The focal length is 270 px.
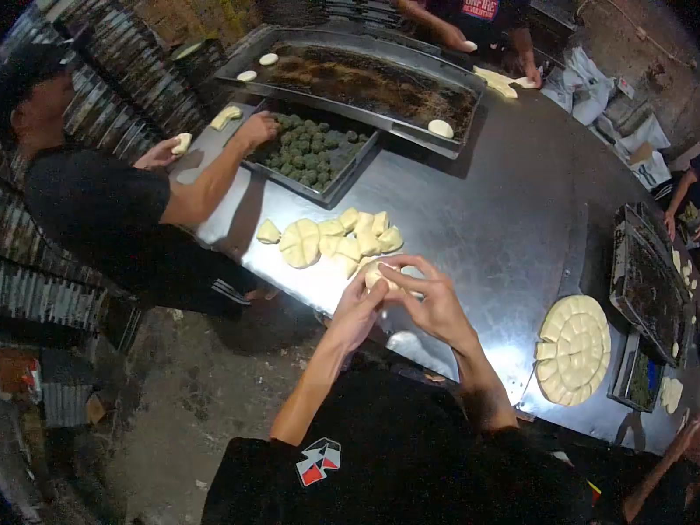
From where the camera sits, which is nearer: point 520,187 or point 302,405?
point 302,405

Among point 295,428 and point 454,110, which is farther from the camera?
point 454,110

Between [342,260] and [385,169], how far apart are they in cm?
27.4

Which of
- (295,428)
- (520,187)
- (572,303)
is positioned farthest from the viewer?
(520,187)

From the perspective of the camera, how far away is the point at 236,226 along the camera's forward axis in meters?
0.653

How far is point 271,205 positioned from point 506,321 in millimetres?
655

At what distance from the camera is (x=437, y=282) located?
340 mm

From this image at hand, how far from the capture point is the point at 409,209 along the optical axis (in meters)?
0.644

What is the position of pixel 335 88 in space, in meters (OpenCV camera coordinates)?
(-0.043, -0.514, 0.674)

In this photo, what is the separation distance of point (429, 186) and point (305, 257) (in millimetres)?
364

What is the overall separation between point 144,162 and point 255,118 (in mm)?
380

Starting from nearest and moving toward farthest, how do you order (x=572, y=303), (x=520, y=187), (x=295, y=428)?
(x=295, y=428) < (x=572, y=303) < (x=520, y=187)

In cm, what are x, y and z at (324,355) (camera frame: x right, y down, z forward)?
(-3.8, 13.8, 38.3)

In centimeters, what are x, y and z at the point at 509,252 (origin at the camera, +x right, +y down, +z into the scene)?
(40.5, -2.8, 59.9)

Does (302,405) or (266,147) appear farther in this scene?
(266,147)

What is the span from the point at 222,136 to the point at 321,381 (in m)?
0.813

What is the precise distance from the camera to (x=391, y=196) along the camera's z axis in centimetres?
65.9

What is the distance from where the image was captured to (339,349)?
389 mm

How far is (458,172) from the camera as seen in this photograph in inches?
25.87

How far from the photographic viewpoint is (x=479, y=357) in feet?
1.104

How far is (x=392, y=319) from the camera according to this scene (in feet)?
1.927

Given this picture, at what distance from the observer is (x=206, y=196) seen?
465 millimetres

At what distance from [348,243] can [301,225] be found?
0.120 meters
